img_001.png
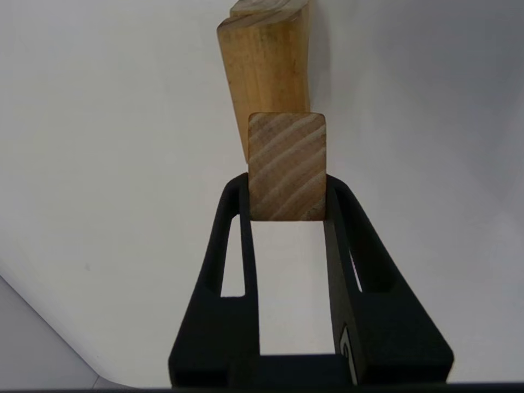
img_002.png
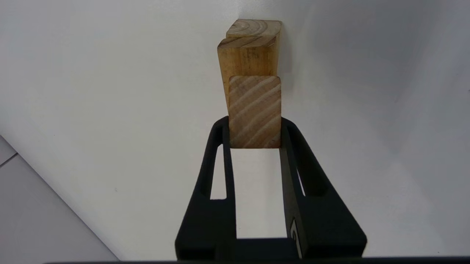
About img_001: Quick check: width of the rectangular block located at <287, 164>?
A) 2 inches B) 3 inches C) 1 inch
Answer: C
